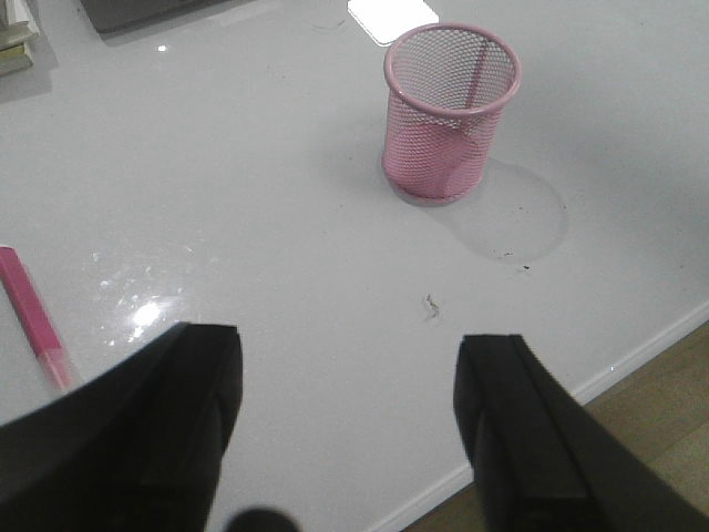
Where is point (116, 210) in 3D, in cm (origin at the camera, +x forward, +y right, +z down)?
(41.5, -18.1, -2.4)

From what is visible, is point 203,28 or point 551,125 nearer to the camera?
point 551,125

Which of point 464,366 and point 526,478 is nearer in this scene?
point 526,478

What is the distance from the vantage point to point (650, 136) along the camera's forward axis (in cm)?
45.9

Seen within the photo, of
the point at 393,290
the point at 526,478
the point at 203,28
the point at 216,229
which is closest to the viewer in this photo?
the point at 526,478

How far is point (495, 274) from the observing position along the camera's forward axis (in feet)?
1.270

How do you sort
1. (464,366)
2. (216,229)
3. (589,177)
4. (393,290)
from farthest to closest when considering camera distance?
(589,177) → (216,229) → (393,290) → (464,366)

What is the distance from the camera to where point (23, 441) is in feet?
0.233

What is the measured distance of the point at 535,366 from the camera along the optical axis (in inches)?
3.87

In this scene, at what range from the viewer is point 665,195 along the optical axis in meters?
0.426

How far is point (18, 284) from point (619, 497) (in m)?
0.396

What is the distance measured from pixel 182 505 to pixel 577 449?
5.5 centimetres

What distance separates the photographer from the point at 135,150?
44.8 centimetres

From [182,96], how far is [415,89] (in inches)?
8.28

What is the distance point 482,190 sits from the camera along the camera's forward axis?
0.427 meters

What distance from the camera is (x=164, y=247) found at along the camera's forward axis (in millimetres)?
397

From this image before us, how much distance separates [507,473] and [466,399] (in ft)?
0.086

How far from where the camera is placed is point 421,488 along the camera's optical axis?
0.314 meters

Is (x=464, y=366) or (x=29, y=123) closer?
(x=464, y=366)

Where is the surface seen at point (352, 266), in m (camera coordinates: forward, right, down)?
(0.390, -0.002, 0.018)

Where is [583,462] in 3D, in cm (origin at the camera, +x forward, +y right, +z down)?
(7.4, 3.1, 3.0)

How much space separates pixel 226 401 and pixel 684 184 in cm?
44.0

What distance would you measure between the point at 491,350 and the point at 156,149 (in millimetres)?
406
